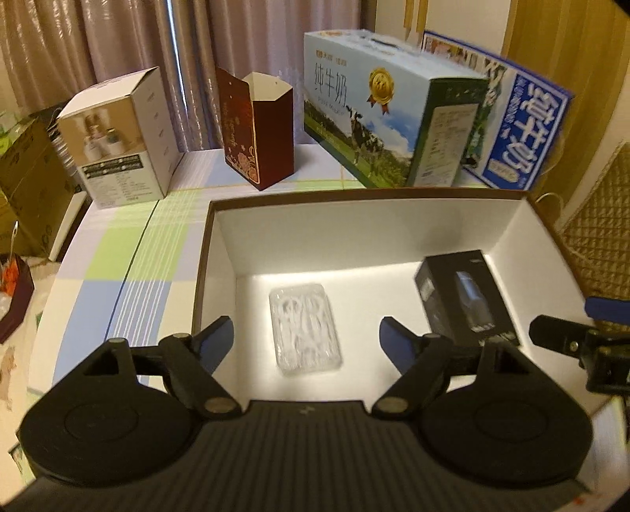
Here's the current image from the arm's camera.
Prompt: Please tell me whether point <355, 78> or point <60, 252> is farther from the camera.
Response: Farther: point <60, 252>

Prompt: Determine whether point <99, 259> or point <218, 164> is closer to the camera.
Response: Point <99, 259>, by the look of it.

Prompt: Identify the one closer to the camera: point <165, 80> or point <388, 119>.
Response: That would be point <388, 119>.

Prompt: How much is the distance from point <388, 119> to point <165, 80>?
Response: The distance is about 110.3 cm.

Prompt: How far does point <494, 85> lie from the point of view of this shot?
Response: Looks like 33.4 cm.

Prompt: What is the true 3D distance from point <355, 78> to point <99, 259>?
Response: Roughly 42.7 cm.

